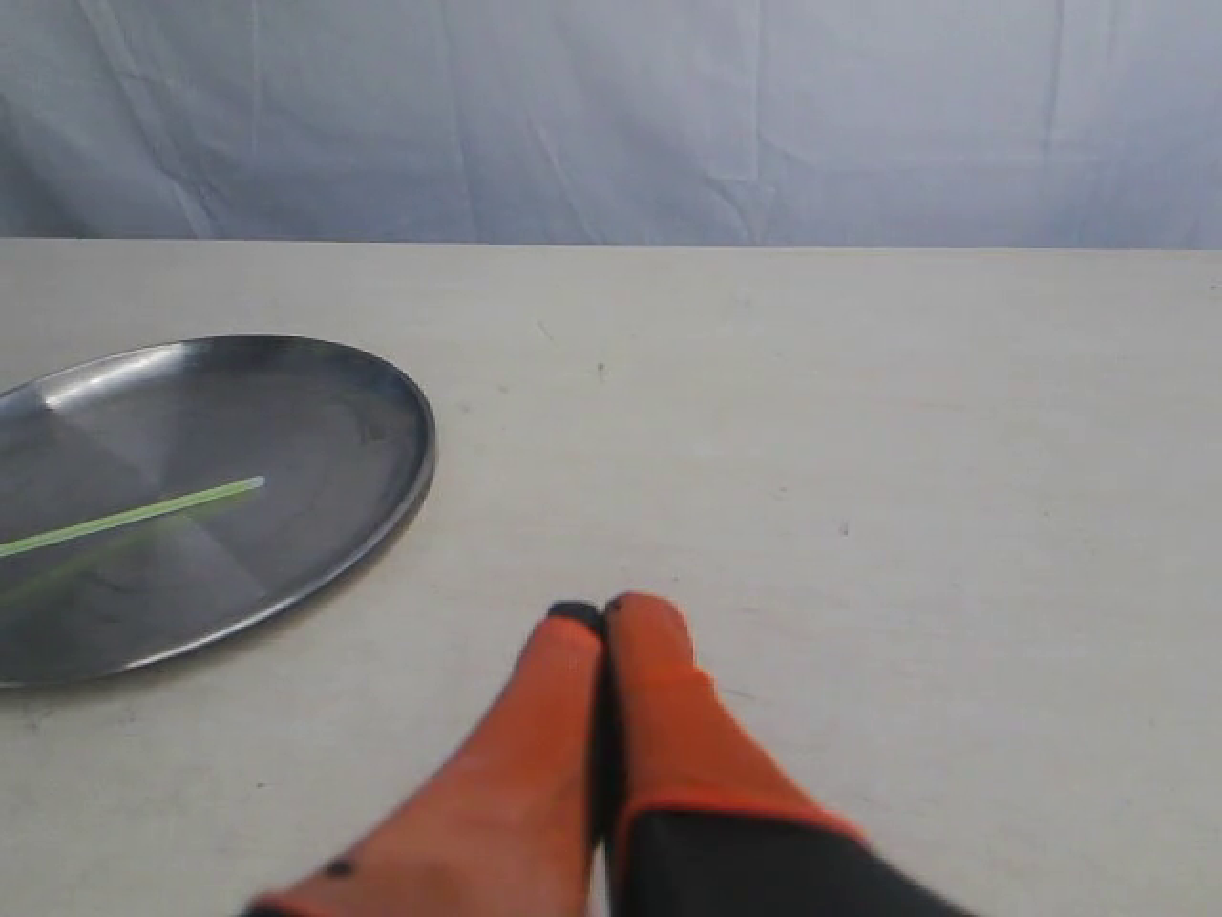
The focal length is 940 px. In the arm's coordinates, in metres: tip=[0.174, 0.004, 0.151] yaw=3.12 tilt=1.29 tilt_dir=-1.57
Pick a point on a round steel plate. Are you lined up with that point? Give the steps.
Round steel plate: pixel (316, 438)
Where the gripper would land if lowered vertically: below the image
Gap right in the image: about -0.155 m
Gap up in the image: about 0.301 m
Image right, in the arm's axes = (cos(yaw), sin(yaw)) = (cos(3.12), sin(3.12)) = (-1.000, 0.022)
Image up, in the arm's axes = (-sin(yaw), cos(yaw)) = (-0.022, -1.000)
Move = gap right * image right + gap up * image up = -0.155 * (-1.000, 0.022) + 0.301 * (-0.022, -1.000) = (0.148, -0.304) m
Goal = tip + move = (0.174, 0.004) + (0.148, -0.304) = (0.322, -0.300) m
Length of the move = sqrt(0.148^2 + (-0.304)^2) = 0.338 m
Lined up (within 0.02 m)? 0.338 >= 0.02, so no
